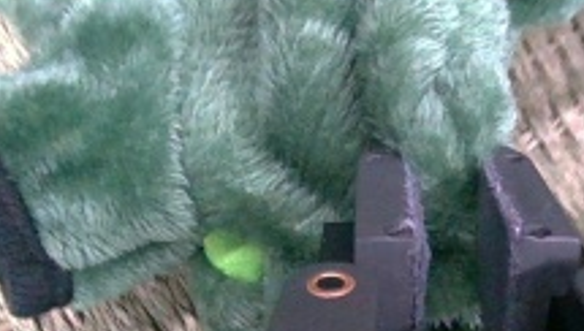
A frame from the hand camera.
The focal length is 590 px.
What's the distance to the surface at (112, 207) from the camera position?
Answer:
0.113 m
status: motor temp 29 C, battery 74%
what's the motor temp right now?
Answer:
29 C
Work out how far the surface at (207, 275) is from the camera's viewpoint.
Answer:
0.134 m
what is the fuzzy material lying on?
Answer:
It's lying on a tan and brown woven-looking surface.
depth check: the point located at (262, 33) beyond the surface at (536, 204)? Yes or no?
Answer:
Yes
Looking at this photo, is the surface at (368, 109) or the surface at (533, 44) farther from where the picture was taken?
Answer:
The surface at (533, 44)
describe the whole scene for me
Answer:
Green plush fabric fills most of the view, with a small bright lime green piece near the bottom and a dark ribbed edge at the lower left. Two dark gripper fingers reach in at the lower right, next to a dark part with a copper-coloured ring. A tan and brown woven-looking surface shows around the edges.
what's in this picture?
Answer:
A close-up of green fuzzy plush material on a woven surface, with dark gripper fingers at the lower right.
